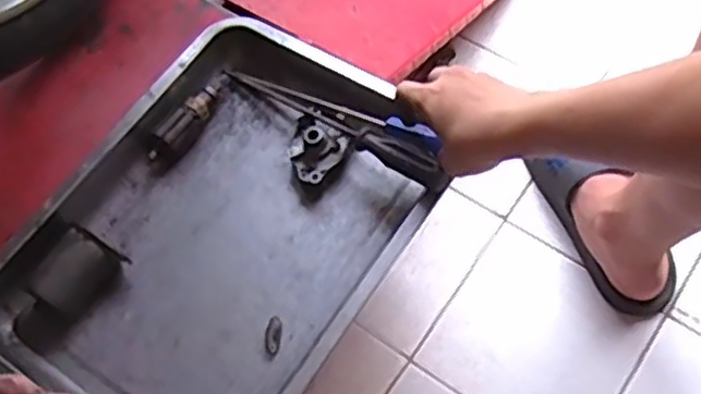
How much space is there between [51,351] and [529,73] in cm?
64.9

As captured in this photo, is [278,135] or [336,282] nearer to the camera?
[336,282]

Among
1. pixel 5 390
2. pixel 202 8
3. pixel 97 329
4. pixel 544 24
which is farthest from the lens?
pixel 544 24

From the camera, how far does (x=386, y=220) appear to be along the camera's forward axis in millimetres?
676

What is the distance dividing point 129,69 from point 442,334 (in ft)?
1.41

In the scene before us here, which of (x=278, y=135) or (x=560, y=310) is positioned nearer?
(x=278, y=135)

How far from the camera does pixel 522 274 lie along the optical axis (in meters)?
0.84

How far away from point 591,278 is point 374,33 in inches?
14.11

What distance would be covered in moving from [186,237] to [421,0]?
0.41 metres

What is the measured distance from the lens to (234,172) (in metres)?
0.71

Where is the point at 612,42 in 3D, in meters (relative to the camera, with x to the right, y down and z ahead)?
(0.345, -0.203, 1.000)

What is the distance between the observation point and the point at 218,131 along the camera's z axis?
736mm

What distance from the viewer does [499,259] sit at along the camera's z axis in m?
0.85

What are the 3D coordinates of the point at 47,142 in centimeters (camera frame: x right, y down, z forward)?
(-29.9, -5.4, 74.3)

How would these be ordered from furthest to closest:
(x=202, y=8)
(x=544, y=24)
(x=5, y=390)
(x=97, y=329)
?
(x=544, y=24), (x=202, y=8), (x=97, y=329), (x=5, y=390)

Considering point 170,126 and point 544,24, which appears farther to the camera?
point 544,24

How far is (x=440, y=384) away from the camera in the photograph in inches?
31.14

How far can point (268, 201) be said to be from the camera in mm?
694

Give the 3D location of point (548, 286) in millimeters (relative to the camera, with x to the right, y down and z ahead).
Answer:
(218, 99, 832)

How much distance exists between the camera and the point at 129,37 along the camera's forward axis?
781 millimetres

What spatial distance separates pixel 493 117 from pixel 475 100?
0.03 metres

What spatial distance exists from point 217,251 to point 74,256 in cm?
12.4

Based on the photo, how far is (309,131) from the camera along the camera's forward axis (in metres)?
0.68
